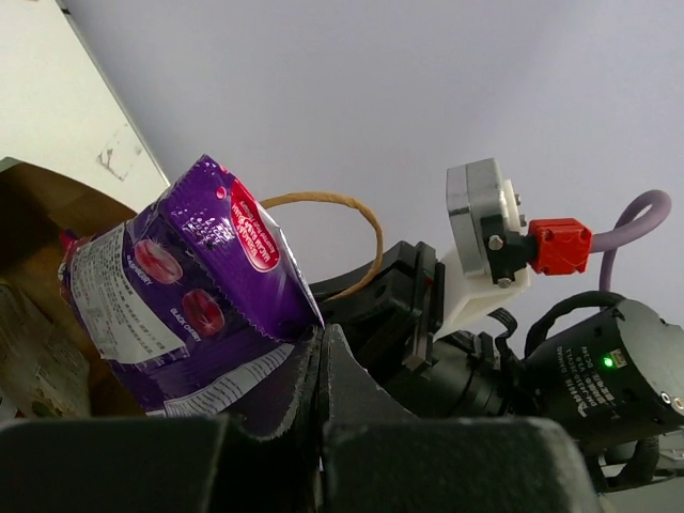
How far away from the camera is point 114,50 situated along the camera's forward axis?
2.176 feet

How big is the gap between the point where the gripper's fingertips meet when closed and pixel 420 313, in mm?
58

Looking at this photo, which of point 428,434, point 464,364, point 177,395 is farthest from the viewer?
point 464,364

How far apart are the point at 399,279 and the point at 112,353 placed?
0.123m

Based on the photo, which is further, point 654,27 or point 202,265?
point 654,27

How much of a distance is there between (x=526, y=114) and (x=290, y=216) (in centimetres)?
40.4

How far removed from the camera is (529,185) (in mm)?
627

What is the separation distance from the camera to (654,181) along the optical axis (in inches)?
23.29

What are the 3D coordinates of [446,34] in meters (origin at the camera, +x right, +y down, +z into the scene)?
(0.136, -0.315, 0.577)

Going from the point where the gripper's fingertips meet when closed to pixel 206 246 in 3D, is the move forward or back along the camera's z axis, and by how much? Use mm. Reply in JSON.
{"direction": "back", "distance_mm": 24}

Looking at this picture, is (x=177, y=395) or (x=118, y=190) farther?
(x=118, y=190)

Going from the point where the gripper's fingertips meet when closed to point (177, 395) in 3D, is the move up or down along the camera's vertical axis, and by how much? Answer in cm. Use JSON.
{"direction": "down", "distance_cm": 2.5}

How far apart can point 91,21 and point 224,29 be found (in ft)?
0.728

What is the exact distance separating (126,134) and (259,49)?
0.785 feet

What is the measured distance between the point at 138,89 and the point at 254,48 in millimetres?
214

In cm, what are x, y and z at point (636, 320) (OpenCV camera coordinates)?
(12.9, 2.7, 18.5)

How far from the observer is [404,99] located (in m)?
0.621

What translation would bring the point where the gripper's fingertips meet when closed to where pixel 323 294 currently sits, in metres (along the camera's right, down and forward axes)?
(-0.006, -0.006, 0.080)

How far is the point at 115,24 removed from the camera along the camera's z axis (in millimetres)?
648

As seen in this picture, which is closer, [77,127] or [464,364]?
[464,364]

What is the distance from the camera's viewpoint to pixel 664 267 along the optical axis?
0.631m

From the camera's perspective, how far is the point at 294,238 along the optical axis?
743 mm

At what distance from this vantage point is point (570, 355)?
0.193 m

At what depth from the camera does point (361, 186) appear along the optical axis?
2.245ft

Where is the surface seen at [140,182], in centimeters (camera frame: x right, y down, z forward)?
(-31.3, -11.7, 62.1)

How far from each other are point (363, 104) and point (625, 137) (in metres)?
0.376

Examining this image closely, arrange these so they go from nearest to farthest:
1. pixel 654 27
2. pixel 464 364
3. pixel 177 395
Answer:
pixel 177 395 → pixel 464 364 → pixel 654 27
